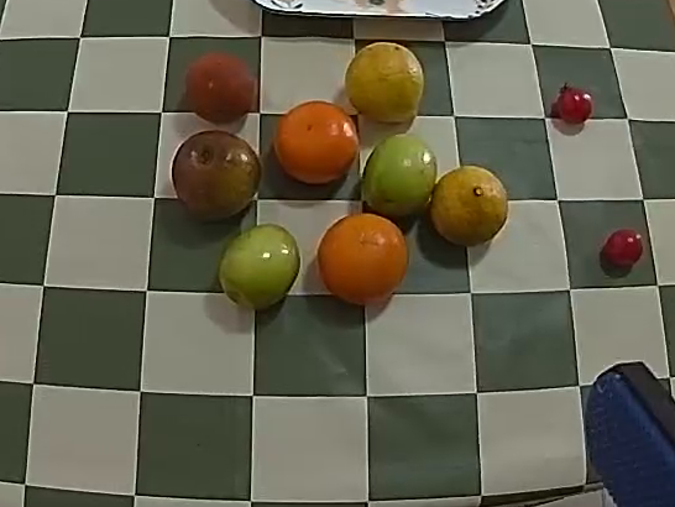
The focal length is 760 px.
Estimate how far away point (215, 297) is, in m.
0.541
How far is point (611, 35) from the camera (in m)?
0.647
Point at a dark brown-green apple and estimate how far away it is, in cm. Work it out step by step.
Pixel: (215, 177)
Edges: (216, 130), (216, 221)
Span in pixels = 221 - 130 = 91 px
Physical span ~ 6.6 cm
Distance from the camera = focal length * physical span / span in pixels = 760 * 6.6 / 91 = 55.1 cm
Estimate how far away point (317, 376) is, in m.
0.515
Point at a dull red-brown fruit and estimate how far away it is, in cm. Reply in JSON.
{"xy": [220, 85], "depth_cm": 56.8}
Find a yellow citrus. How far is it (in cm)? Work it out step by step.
Pixel: (386, 79)
Edges: (344, 85), (424, 85)
Span in pixels = 424 - 344 = 80 px
Physical span ~ 6.2 cm
Distance from the camera = focal length * physical span / span in pixels = 760 * 6.2 / 80 = 58.9 cm
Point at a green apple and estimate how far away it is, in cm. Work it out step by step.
Pixel: (398, 177)
Edges: (383, 214), (416, 137)
Span in pixels = sqrt((416 - 383)**2 + (214 - 137)**2) = 84 px
Physical span ~ 6.1 cm
Distance from the camera = focal length * physical span / span in pixels = 760 * 6.1 / 84 = 55.2 cm
